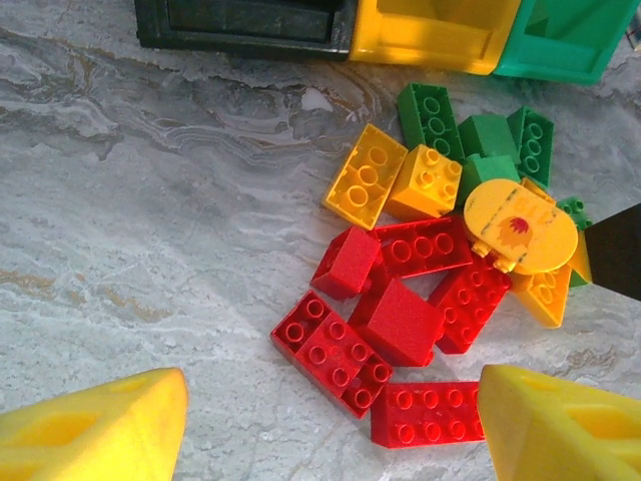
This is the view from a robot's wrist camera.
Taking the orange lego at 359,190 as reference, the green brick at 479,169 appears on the right side in the photo.
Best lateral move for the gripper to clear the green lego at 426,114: left.
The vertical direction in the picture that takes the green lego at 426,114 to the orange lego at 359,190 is down.
